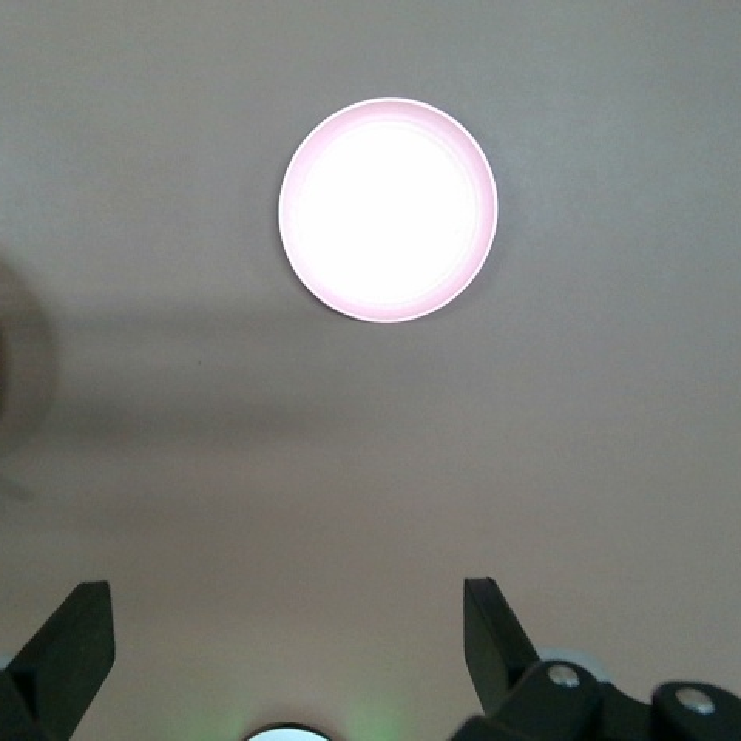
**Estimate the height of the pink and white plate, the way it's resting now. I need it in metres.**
approximately 0.023 m

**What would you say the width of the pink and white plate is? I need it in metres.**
approximately 0.194 m

